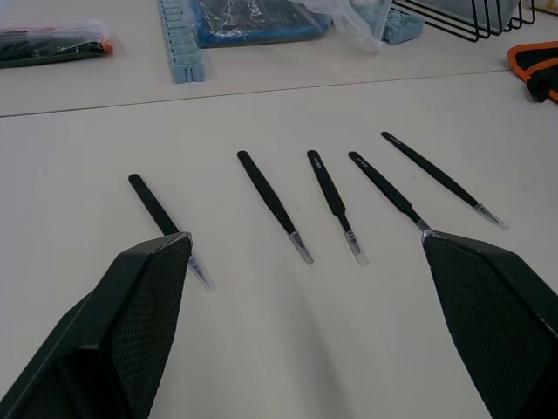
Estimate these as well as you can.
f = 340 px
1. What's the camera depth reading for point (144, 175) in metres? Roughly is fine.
About 0.25 meters
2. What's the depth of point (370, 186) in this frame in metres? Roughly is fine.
About 0.25 meters
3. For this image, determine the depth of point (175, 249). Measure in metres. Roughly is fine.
About 0.09 meters
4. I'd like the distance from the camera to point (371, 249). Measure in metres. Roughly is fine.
About 0.21 meters
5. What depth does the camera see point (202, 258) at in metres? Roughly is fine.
About 0.20 meters
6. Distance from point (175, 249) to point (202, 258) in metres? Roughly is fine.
About 0.11 meters
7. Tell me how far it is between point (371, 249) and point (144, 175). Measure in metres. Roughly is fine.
About 0.17 meters
